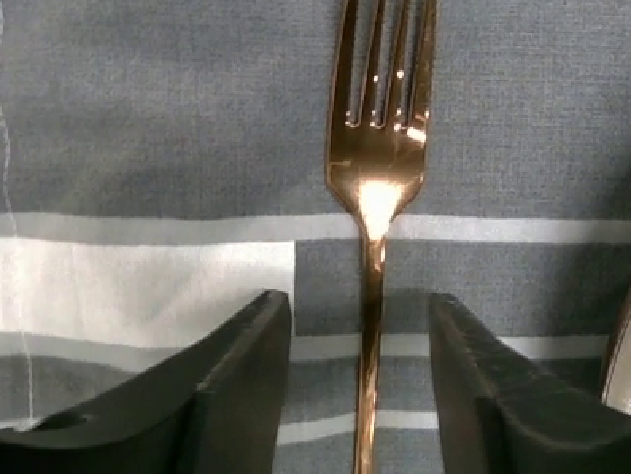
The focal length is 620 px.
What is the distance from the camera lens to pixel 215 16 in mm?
139

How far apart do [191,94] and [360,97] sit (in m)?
0.038

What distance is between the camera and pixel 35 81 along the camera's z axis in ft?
0.481

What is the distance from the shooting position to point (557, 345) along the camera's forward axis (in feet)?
0.500

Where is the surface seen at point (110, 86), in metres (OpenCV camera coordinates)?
(-0.046, -0.034, 0.144)

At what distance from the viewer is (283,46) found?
139mm

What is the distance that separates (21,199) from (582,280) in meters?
0.136

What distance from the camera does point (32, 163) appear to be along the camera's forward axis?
5.91 inches

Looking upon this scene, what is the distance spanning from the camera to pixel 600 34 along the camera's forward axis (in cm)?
13.5

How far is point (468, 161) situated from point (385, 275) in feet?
0.110

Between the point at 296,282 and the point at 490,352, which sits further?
the point at 296,282

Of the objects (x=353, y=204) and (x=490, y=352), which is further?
(x=353, y=204)

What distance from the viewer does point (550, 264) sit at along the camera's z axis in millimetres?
148

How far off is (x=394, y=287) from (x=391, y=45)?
0.056 metres

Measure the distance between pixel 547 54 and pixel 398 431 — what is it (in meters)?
0.099

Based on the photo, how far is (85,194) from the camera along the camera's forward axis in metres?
0.150

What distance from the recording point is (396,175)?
0.143 metres

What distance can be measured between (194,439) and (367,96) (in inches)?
3.52

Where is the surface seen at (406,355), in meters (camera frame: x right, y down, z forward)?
(0.023, 0.030, 0.154)

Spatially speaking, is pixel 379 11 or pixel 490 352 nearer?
pixel 490 352

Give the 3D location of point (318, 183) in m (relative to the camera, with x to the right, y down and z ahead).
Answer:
(0.001, -0.012, 0.145)
